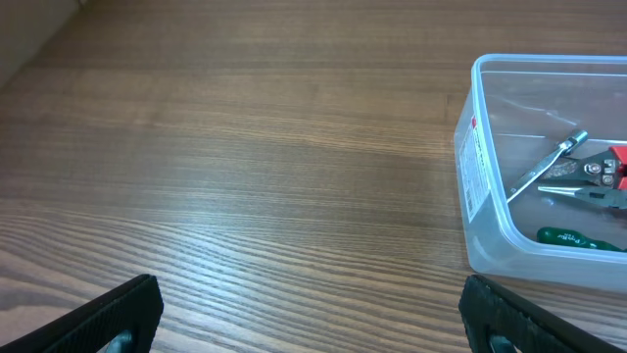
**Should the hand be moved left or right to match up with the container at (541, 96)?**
Right

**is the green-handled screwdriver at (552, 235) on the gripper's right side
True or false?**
True

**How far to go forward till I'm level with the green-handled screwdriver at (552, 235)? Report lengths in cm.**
16.6 cm

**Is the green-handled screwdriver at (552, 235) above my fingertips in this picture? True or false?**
True

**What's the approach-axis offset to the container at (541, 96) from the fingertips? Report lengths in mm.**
240 mm

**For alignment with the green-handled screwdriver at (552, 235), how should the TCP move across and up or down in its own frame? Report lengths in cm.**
21.9 cm to the right / 10.3 cm down

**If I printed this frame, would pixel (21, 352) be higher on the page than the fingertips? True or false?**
False

